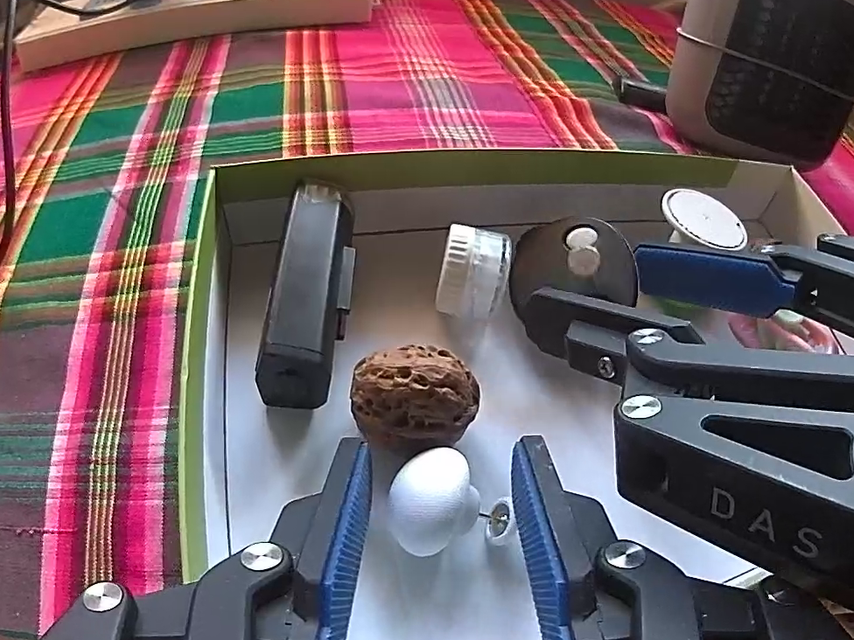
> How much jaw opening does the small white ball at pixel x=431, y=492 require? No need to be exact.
about 20 millimetres
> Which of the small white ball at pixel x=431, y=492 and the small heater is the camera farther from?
the small heater
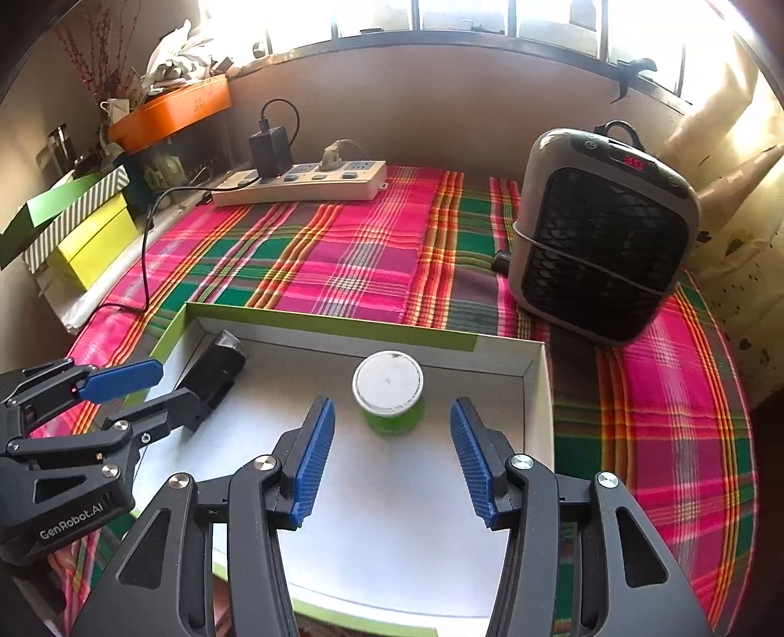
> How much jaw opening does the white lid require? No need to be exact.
about 33 millimetres
